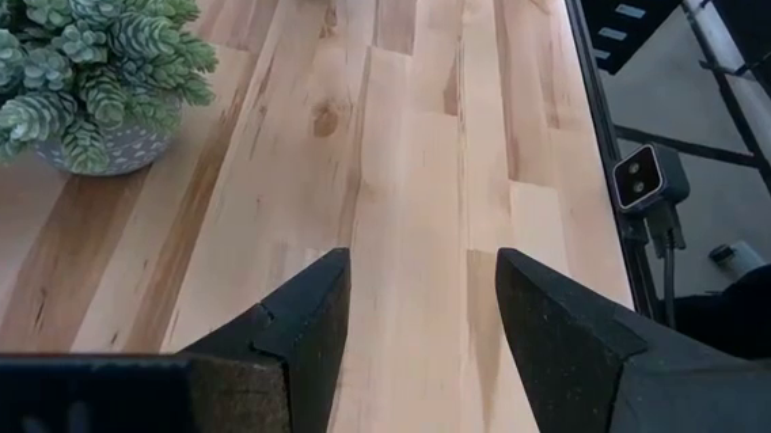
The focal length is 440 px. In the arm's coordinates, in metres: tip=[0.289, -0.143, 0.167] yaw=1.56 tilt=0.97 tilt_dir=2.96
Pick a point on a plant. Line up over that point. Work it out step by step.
Plant: at (80, 61)
Where the gripper would land: (337, 393)
Error right in the image ≈ -0.139 m
Error up in the image ≈ 0.116 m
Image right, in the arm's axes = (cos(yaw), sin(yaw)) = (cos(1.56), sin(1.56)) = (0.011, 1.000)
Image up, in the arm's axes = (-sin(yaw), cos(yaw)) = (-1.000, 0.011)
Move = error right × image right + error up × image up = -0.139 × (0.011, 1.000) + 0.116 × (-1.000, 0.011) = (-0.118, -0.138) m
Target = tip + move = (0.289, -0.143) + (-0.118, -0.138) = (0.171, -0.281) m
Distance to move = √((-0.118)² + (-0.138)²) = 0.182 m
Lined up already (within 0.02 m)? 0.182 ≥ 0.02, so no
